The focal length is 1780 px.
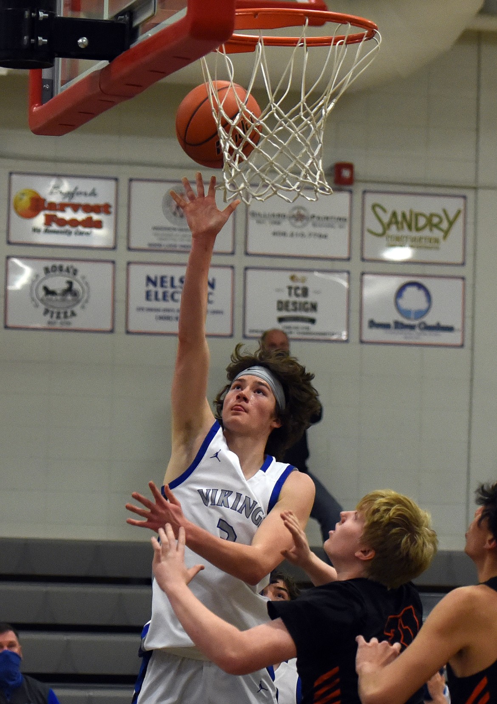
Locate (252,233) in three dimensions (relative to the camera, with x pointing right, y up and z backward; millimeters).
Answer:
(32, 930, -13906)

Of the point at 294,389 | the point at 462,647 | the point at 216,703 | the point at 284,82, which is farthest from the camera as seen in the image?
the point at 284,82

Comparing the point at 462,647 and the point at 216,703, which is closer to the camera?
the point at 462,647

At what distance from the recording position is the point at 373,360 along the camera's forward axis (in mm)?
14055

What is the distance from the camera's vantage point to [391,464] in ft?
45.9

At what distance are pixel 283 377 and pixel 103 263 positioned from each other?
7816 millimetres

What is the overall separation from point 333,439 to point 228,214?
28.4 feet

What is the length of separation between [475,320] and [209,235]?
9184 millimetres

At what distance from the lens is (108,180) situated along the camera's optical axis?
542 inches

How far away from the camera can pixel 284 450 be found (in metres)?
6.23

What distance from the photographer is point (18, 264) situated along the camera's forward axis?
13.6 m

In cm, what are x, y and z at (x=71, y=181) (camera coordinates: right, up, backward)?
(-137, 132, -1373)

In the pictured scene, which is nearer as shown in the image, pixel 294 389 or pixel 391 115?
pixel 294 389

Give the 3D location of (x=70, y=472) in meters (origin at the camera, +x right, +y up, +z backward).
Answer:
(-1.35, -0.92, -13.49)

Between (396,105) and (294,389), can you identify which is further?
(396,105)

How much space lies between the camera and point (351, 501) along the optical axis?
13.9m

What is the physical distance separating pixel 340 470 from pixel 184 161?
2.70 m

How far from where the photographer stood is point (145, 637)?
208 inches

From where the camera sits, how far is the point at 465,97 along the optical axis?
14391 mm

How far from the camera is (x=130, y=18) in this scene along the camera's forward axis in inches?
195

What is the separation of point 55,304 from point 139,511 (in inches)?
365

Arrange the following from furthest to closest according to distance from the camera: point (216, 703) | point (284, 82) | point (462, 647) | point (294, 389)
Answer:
point (284, 82), point (294, 389), point (216, 703), point (462, 647)

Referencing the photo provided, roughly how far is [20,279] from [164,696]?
28.6 ft
